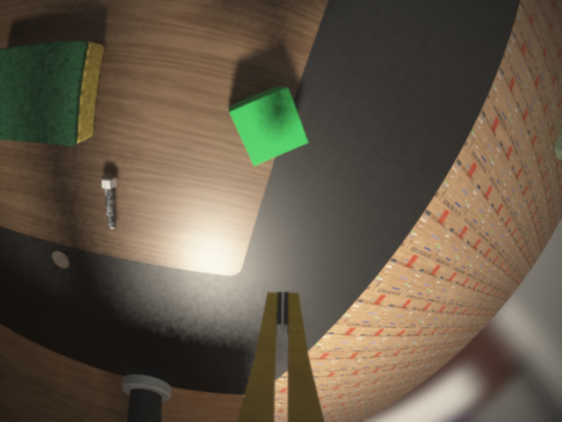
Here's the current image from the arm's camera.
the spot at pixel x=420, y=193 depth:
246 millimetres
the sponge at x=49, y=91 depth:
101 millimetres
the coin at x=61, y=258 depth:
186 millimetres
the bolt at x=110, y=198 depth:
167 millimetres
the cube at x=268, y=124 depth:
144 millimetres
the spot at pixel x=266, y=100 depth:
136 millimetres
